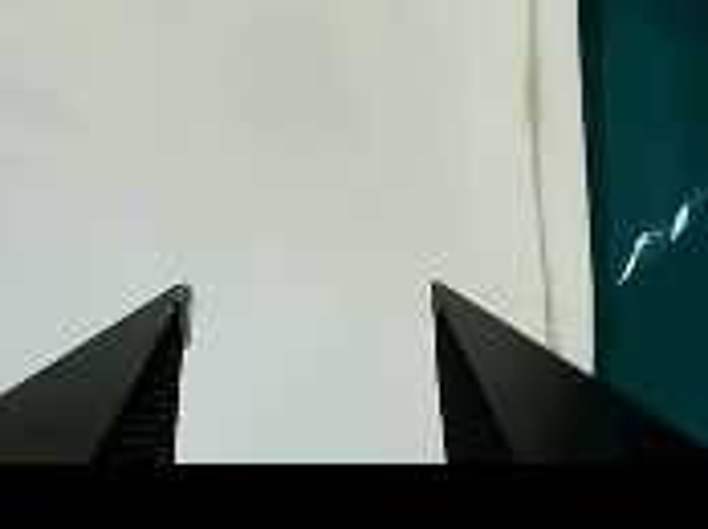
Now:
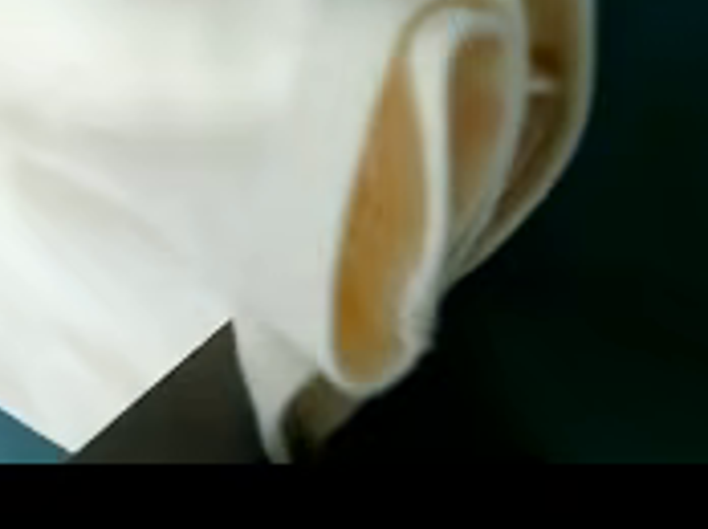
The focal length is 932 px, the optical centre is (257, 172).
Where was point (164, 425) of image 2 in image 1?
on the gripper
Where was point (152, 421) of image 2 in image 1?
on the gripper
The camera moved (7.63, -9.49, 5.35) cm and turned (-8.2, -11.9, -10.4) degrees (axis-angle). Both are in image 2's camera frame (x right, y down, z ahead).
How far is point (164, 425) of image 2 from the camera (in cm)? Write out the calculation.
Match in image 1: it moves with the camera, so can't triangulate
Depth ≈ 11.2 cm
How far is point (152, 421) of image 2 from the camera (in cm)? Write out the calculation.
Match in image 1: it moves with the camera, so can't triangulate
Depth ≈ 11.3 cm
